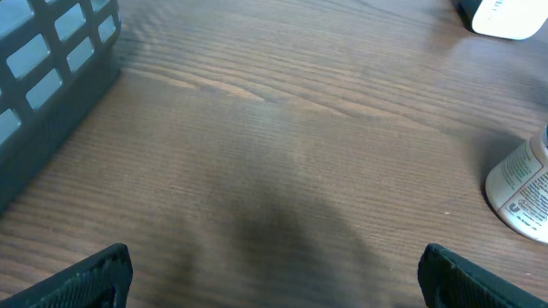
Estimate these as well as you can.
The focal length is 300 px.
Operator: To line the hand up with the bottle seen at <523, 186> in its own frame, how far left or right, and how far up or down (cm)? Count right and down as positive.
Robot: [16.4, 3.1]
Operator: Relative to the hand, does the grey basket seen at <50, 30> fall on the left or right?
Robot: left
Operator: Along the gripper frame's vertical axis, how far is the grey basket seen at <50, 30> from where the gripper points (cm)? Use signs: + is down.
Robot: -6.3
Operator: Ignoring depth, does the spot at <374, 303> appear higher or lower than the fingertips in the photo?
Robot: lower
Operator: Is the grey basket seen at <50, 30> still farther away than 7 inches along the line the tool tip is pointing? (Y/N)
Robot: N
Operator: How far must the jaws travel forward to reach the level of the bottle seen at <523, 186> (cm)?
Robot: 9.3
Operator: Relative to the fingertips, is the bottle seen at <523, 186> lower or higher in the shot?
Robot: higher
